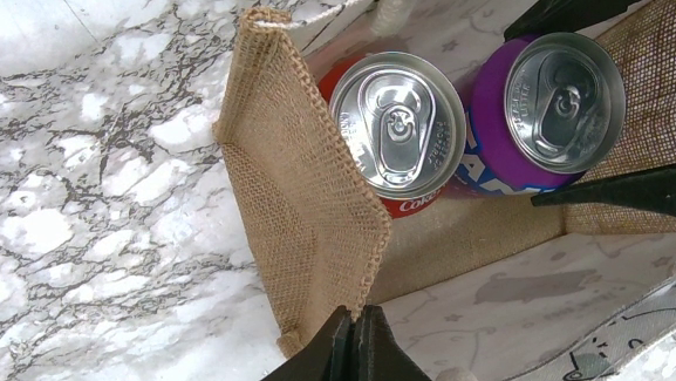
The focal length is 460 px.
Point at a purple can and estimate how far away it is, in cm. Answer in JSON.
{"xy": [545, 111], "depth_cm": 18.0}
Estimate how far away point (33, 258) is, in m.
0.233
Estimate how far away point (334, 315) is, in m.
0.130
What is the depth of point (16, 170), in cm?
22.9
